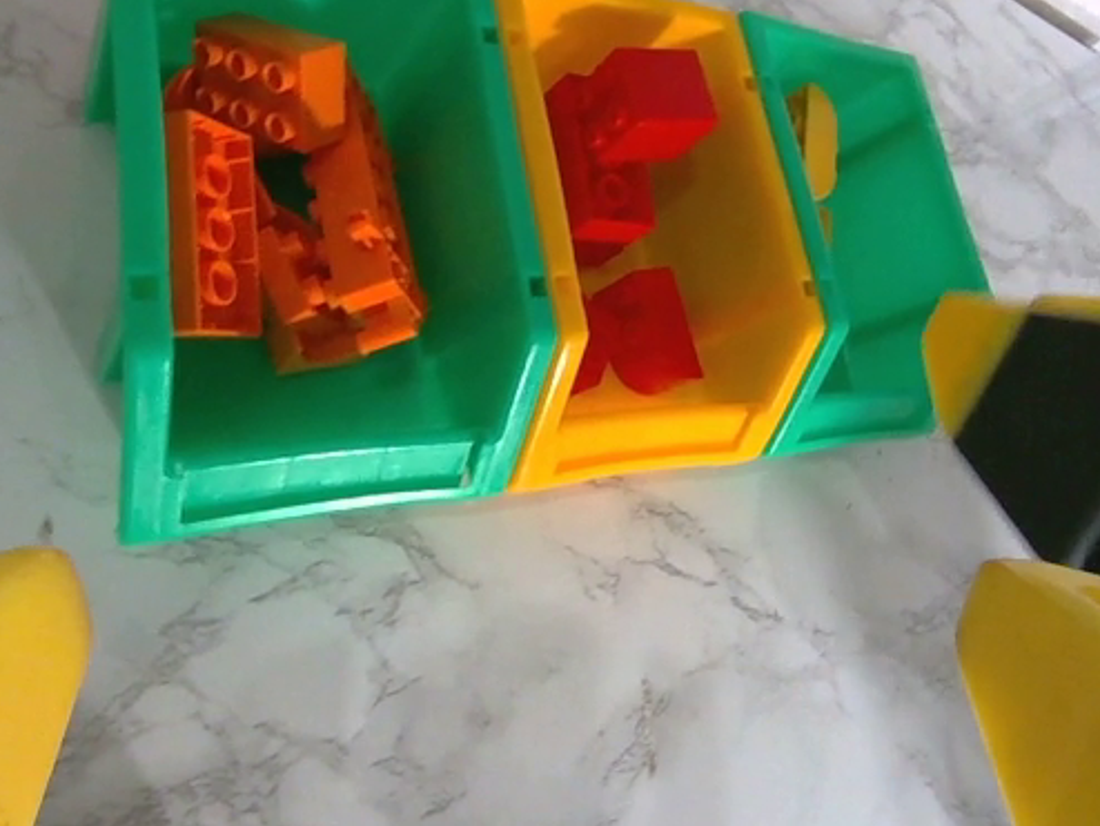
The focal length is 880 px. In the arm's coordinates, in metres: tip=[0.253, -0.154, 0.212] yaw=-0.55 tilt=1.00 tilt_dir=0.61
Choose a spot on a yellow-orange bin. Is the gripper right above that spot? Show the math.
Yellow-orange bin: pixel (727, 232)
Where the gripper would land: (166, 635)
Gap right in the picture ~ 0.184 m
Gap up in the picture ~ 0.159 m
Picture right, in the arm's axes = (cos(yaw), sin(yaw)) = (cos(-0.55), sin(-0.55)) = (0.853, -0.523)
Picture up, in the arm's axes = (-sin(yaw), cos(yaw)) = (0.523, 0.853)
Move = gap right * picture right + gap up * picture up = 0.184 * (0.853, -0.523) + 0.159 * (0.523, 0.853) = (0.240, 0.039) m
Goal = tip + move = (0.253, -0.154) + (0.240, 0.039) = (0.493, -0.115) m
Length of the move = sqrt(0.240**2 + 0.039**2) = 0.243 m
Lined up (within 0.02 m)? 0.243 >= 0.02, so no
